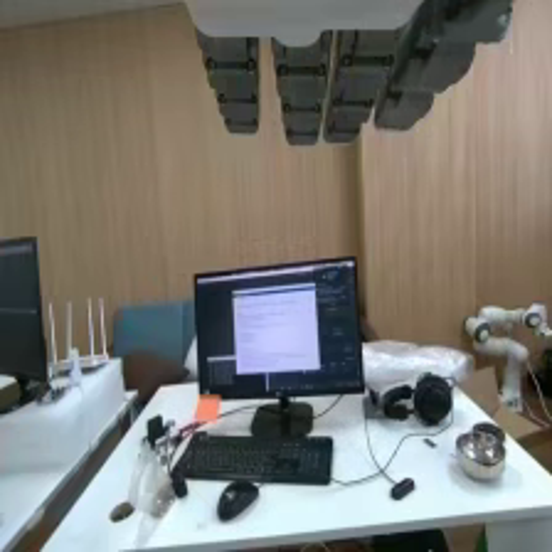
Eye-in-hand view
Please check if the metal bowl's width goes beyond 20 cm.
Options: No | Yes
No
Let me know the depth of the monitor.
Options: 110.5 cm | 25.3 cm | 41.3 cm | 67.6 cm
110.5 cm
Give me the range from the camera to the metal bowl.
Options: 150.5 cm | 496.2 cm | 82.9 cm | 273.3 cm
82.9 cm
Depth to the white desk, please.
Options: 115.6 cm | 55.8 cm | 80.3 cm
80.3 cm
